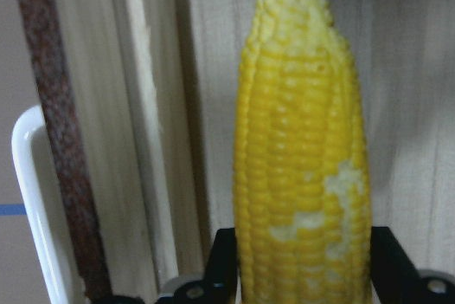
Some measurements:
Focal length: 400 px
Input: Up or down, in the image from the gripper's camera, to point the fingers at the corn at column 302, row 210?
Output: Up.
Input: what sideways move puts the gripper in line with the corn? (Unit: inches)
Output: Left: 0.1 in.
